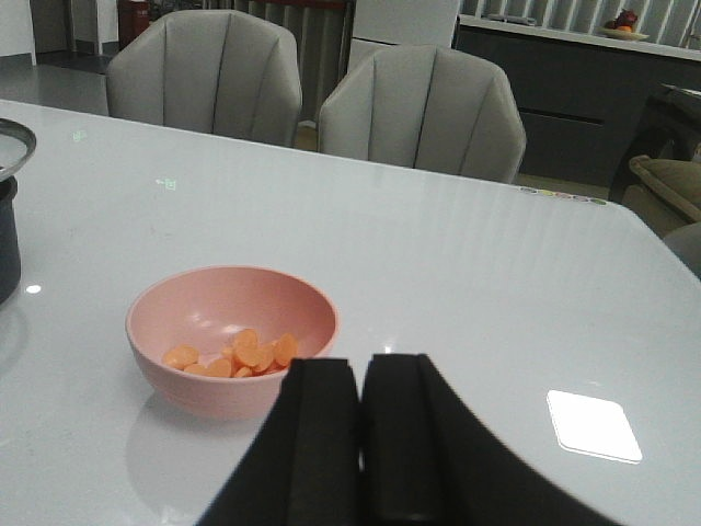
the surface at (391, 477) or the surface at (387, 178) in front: the surface at (391, 477)
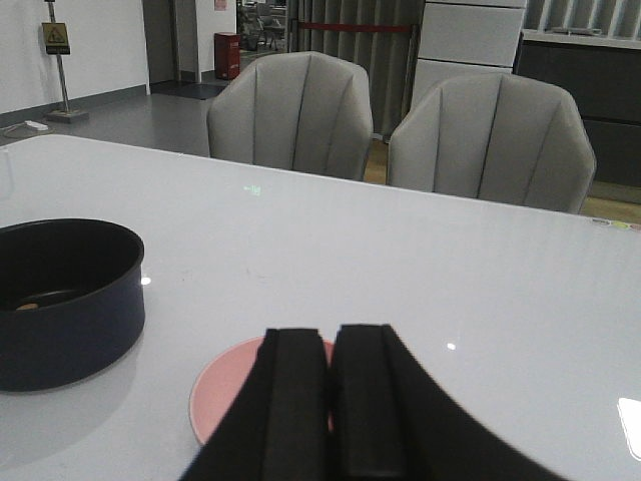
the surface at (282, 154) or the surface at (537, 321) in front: the surface at (537, 321)
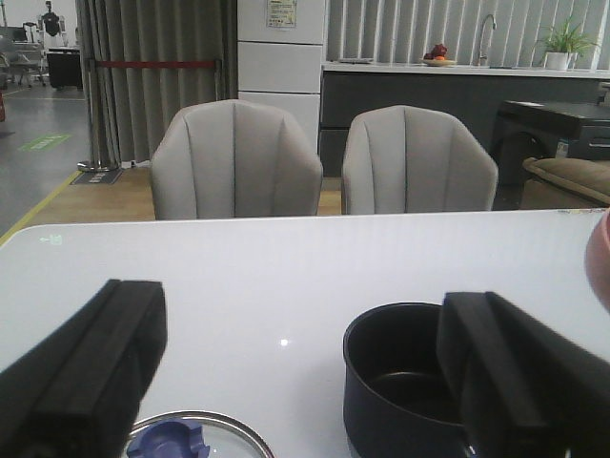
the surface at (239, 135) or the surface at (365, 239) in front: the surface at (365, 239)
